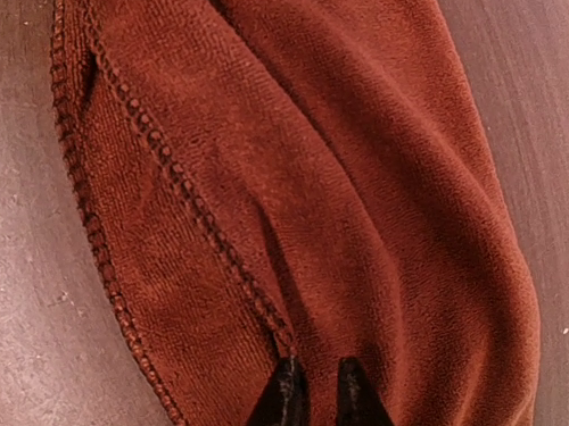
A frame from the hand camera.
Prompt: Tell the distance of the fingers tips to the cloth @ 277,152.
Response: 0.062 meters

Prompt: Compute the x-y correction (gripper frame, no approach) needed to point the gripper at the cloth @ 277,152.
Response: left: 0.012 meters / up: 0.047 meters

